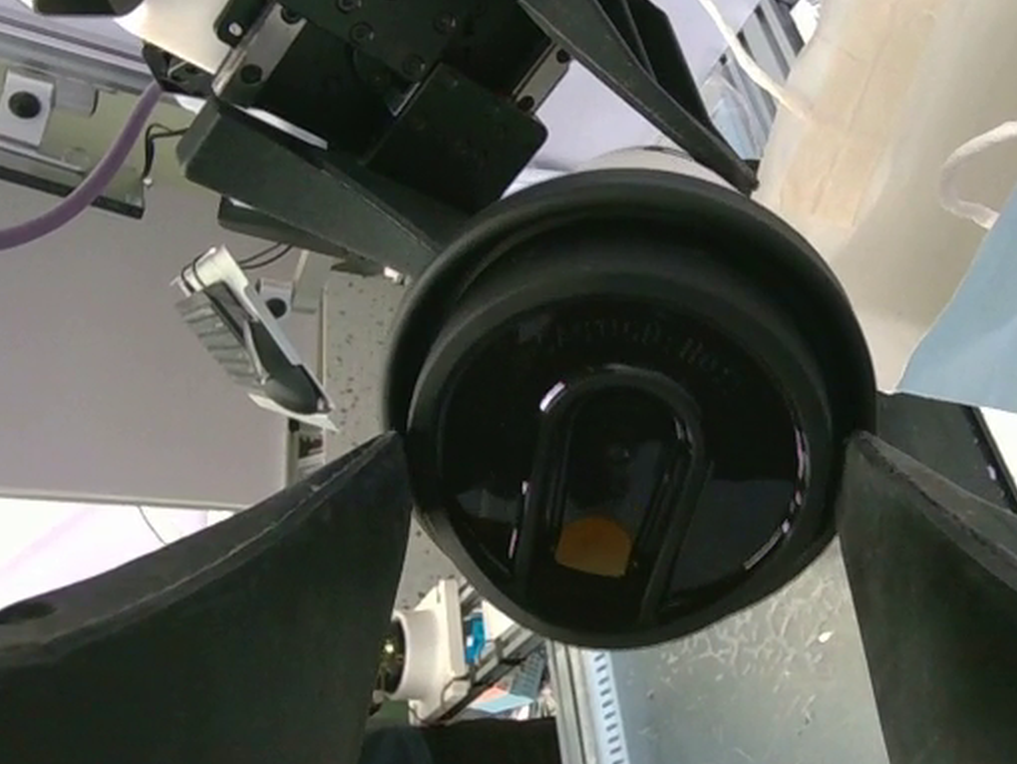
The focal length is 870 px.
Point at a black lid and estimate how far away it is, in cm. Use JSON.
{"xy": [633, 409], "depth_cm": 13.8}
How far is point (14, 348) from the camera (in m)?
2.07
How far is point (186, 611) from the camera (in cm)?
7.3
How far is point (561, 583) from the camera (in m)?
0.15
